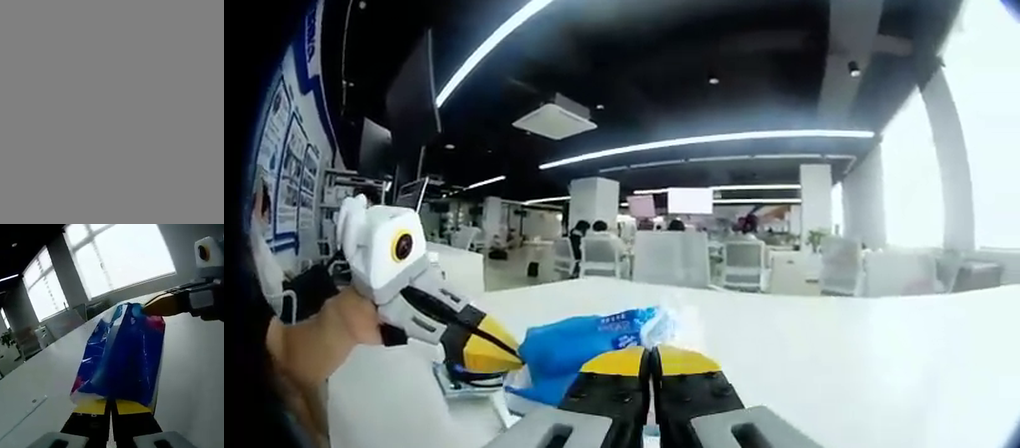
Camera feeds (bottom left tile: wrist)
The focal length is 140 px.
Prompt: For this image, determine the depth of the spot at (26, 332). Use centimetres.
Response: approximately 248.2 cm

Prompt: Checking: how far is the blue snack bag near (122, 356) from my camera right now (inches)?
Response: approximately 5.2 in

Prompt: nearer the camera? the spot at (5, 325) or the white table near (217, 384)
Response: the white table near (217, 384)

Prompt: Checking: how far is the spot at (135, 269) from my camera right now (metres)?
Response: approximately 2.147 m

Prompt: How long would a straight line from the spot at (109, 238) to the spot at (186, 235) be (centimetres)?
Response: approximately 132.9 cm

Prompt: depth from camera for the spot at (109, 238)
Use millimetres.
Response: approximately 2074 mm

